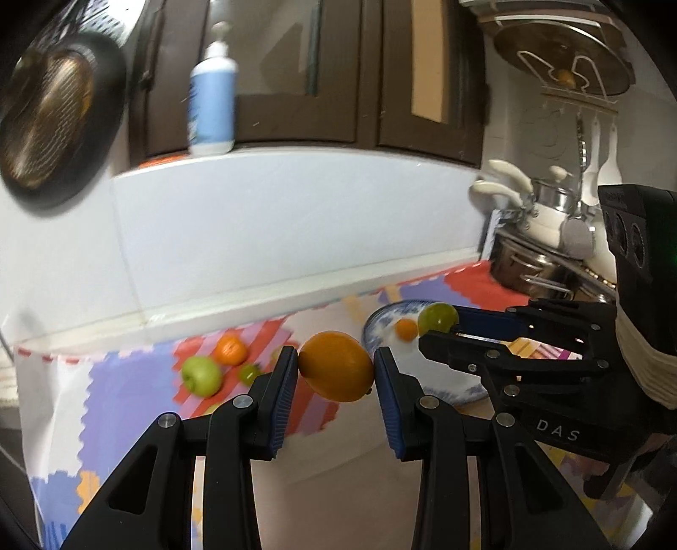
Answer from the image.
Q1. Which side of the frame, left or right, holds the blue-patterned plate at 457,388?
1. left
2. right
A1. 2. right

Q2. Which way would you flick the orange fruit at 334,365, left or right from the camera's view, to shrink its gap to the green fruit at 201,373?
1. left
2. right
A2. 1. left

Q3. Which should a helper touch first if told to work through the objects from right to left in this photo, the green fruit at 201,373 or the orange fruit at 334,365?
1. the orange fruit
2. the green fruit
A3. 1. the orange fruit

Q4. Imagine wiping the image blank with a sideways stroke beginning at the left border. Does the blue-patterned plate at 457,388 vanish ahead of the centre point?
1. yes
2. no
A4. 2. no

